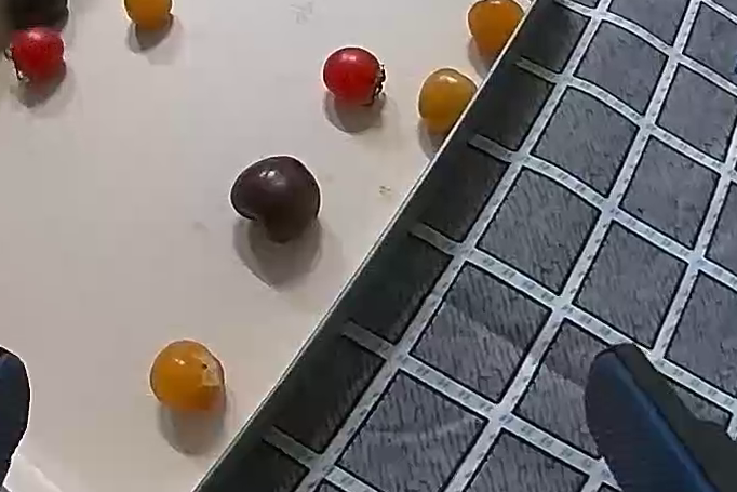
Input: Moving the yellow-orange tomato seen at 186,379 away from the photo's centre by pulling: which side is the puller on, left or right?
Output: Left
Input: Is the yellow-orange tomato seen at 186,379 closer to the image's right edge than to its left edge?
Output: No
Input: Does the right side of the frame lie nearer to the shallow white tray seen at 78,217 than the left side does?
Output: No
